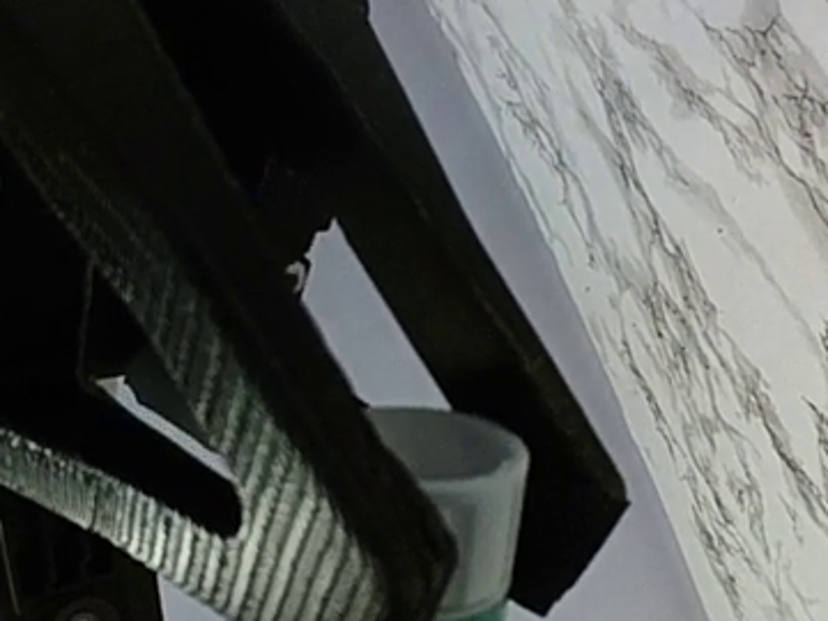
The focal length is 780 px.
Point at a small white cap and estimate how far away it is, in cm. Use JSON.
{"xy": [470, 465], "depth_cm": 6.4}
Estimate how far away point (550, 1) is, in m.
0.459
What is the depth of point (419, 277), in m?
0.083
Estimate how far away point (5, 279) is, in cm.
8.2
